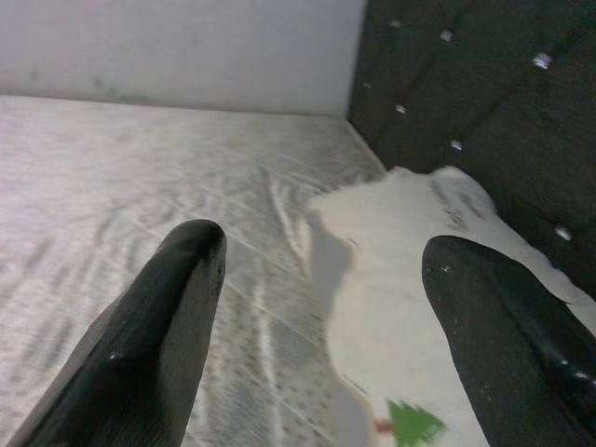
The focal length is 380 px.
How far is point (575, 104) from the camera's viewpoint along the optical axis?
483 millimetres

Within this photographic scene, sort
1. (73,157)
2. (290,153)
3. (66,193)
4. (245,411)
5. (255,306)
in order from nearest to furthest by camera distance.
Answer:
(245,411), (255,306), (66,193), (73,157), (290,153)

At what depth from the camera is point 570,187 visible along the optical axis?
48.9cm

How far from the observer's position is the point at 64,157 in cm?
86.4

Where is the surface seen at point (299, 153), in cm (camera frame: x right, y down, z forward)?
(-1.0, -19.8, 104.9)

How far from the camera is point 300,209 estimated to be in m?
0.808

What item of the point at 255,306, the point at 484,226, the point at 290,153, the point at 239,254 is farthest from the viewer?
the point at 290,153

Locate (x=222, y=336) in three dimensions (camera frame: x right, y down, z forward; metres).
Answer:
(-0.108, 0.150, 0.505)

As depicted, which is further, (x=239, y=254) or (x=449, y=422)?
(x=239, y=254)

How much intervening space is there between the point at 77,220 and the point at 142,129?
1.499ft

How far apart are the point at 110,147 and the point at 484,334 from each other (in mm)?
1027

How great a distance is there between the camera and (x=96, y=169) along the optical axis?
33.11 inches

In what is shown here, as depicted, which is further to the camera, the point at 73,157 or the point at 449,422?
the point at 73,157

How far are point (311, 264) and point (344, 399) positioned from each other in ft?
0.757

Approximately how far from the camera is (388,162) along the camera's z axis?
999 millimetres

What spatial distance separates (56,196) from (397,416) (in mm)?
724

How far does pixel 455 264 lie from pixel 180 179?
829 mm

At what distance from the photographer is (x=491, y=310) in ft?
0.236

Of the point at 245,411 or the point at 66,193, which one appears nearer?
the point at 245,411

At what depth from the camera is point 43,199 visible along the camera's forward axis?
0.714 meters

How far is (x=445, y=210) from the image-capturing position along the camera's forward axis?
1.713 ft

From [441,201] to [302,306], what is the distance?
0.259 meters

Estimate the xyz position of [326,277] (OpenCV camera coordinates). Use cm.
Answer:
(3.1, 7.1, 51.1)
